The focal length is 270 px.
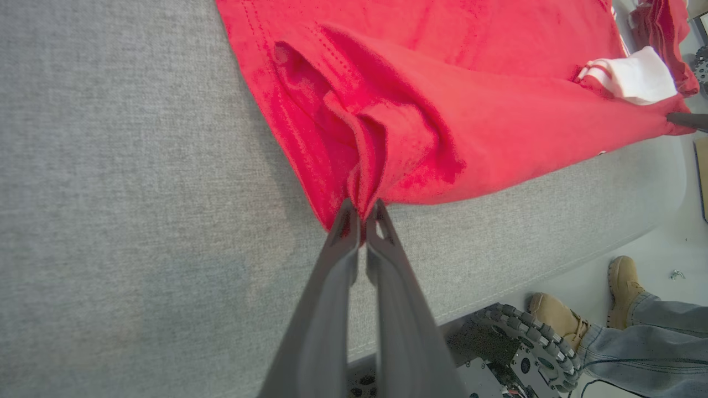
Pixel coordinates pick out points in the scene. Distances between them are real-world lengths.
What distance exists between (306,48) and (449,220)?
132 millimetres

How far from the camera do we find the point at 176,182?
4.44 inches

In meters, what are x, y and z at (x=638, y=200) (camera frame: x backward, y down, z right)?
(-0.315, 0.016, 0.348)

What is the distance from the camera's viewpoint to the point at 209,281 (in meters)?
0.12

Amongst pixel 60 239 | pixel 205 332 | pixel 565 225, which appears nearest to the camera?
pixel 60 239

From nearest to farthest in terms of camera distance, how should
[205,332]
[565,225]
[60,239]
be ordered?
[60,239]
[205,332]
[565,225]

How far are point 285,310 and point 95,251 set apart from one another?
0.272 ft

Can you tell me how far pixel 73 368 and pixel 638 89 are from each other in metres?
0.44

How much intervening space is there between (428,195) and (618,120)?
232 mm

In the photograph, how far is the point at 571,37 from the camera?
0.25 meters

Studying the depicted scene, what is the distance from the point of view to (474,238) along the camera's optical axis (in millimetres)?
187

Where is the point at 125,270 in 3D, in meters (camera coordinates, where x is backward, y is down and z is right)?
(-0.104, 0.033, -0.093)

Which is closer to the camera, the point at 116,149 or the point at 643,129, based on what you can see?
the point at 116,149

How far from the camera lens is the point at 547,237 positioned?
22.8 centimetres

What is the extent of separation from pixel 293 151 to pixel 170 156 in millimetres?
52

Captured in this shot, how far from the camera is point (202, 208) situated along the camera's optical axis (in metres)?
0.12

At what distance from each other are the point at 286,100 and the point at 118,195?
8.2 cm

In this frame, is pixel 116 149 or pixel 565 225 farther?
pixel 565 225

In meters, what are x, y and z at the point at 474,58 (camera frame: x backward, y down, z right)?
(-0.193, -0.094, 0.086)

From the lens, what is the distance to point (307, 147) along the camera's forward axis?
0.13 meters

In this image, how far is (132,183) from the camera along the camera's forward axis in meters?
0.11

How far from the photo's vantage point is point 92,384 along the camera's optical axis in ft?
0.33
